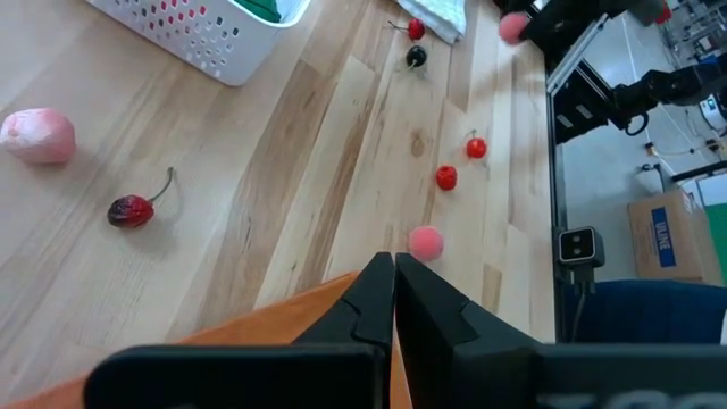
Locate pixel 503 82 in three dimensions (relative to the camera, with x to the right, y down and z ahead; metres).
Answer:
(0.213, -0.194, 0.566)

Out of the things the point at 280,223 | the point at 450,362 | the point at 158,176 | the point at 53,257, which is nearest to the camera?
the point at 450,362

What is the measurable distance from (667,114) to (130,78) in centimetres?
514.2

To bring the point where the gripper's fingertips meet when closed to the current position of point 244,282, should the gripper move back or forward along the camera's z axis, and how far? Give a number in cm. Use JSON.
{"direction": "forward", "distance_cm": 14.2}

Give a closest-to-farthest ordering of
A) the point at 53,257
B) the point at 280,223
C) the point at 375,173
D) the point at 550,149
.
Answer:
1. the point at 53,257
2. the point at 280,223
3. the point at 375,173
4. the point at 550,149

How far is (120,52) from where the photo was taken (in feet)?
0.826

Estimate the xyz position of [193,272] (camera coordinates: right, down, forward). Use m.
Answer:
(-0.111, 0.041, 0.235)

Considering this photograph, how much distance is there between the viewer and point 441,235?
0.341 m

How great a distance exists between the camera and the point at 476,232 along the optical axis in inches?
16.22

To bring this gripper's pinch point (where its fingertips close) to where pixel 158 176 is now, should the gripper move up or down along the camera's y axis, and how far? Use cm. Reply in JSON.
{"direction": "up", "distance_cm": 4.0}

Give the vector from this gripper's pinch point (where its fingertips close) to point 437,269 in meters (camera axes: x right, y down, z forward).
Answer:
(0.060, 0.042, 0.250)

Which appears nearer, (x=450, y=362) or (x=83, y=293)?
(x=450, y=362)

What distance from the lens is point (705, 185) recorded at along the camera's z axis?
3.386m

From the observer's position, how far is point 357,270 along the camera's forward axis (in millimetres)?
306

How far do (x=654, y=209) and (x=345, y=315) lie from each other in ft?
12.185

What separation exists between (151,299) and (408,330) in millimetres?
193

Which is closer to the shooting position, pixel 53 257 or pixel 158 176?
pixel 53 257

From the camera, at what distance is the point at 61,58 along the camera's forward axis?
0.756ft

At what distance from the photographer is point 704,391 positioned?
0.119 feet

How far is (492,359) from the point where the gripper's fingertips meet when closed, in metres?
0.064

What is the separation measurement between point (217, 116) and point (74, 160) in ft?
0.315

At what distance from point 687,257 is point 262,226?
3369mm

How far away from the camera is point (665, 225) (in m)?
2.839

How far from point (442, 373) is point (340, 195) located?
0.860 ft

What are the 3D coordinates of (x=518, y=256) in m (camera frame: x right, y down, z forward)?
(0.184, 0.059, 0.444)

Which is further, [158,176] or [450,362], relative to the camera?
[158,176]

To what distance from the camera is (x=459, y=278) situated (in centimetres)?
37.3
